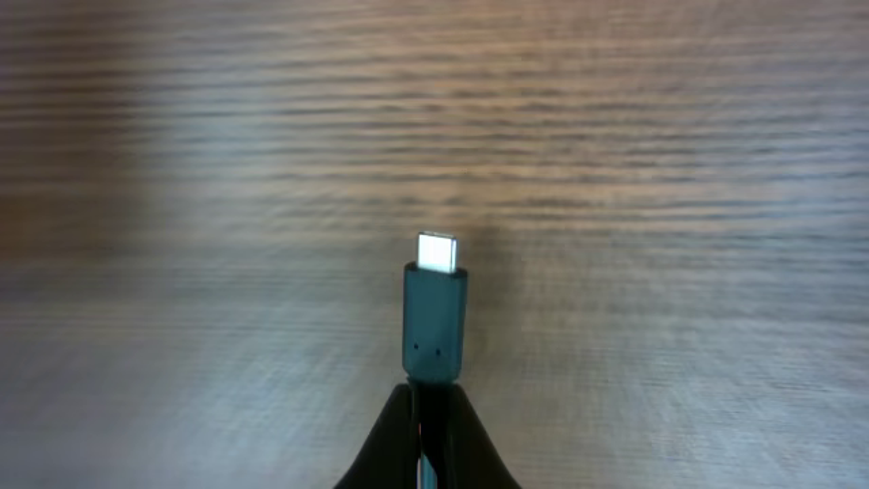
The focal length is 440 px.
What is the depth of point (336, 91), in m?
0.09
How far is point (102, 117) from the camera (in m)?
0.10
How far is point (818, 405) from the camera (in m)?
0.10
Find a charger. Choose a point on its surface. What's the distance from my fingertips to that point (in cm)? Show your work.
Where the fingertips would meet: at (429, 405), depth ≈ 9.5 cm
Charger: at (435, 323), depth ≈ 9.0 cm
Ahead = object depth − fingertip depth = 9.0 − 9.5 = -0.5 cm
Right of the fingertips ≈ 0.1 cm
Down from the fingertips ≈ -1.8 cm
Total distance = √(ahead² + right² + down²) = √((-0.5)² + 0.1² + (-1.8)²) = 1.9 cm
